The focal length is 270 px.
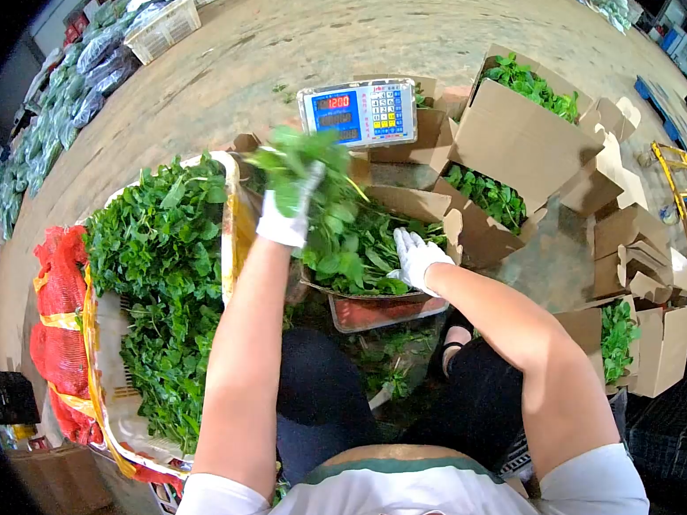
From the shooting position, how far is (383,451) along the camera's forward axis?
22.5cm

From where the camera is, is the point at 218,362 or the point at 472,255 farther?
the point at 472,255

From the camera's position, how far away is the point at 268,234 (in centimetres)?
30.6

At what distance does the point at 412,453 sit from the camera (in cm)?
21.7

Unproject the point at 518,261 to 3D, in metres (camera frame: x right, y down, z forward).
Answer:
(0.501, 0.010, 0.665)

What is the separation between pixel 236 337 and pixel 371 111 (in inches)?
18.74

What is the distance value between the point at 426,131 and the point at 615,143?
68.9cm

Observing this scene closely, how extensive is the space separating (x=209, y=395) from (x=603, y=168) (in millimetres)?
1039

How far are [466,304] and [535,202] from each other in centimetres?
45.3

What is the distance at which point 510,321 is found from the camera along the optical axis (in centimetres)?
25.2

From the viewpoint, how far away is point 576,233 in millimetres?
728

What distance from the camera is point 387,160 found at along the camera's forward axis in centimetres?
81.8

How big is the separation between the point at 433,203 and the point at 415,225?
7.1 centimetres

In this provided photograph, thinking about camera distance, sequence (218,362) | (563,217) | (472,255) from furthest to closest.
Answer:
(563,217), (472,255), (218,362)

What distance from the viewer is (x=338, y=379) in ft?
2.181

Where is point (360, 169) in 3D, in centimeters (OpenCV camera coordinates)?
(4.3, -24.3, 72.3)

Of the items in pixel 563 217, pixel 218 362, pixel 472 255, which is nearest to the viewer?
pixel 218 362

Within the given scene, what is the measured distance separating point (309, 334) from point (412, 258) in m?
0.393

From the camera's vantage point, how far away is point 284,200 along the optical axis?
29.9 cm

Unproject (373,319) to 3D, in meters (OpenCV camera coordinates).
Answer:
(0.071, 0.148, 0.635)

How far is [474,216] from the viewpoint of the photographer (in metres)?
0.586

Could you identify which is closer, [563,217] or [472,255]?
[472,255]
